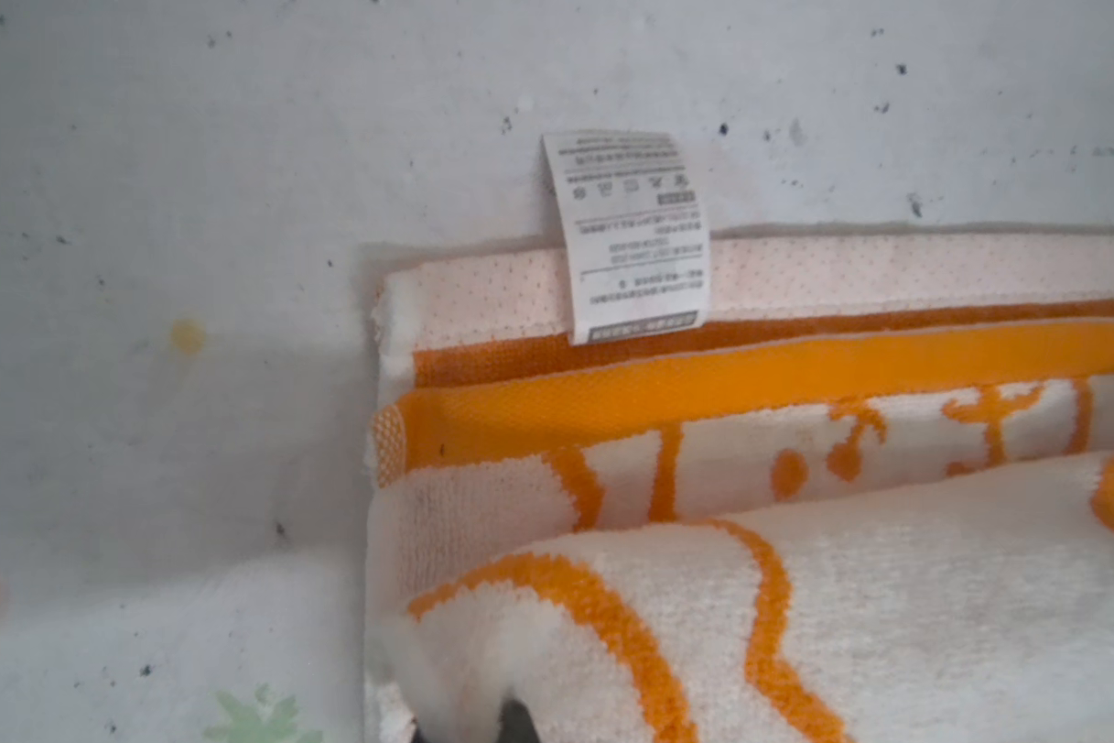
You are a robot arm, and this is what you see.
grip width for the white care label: 3 centimetres.
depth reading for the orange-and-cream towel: 11 centimetres.
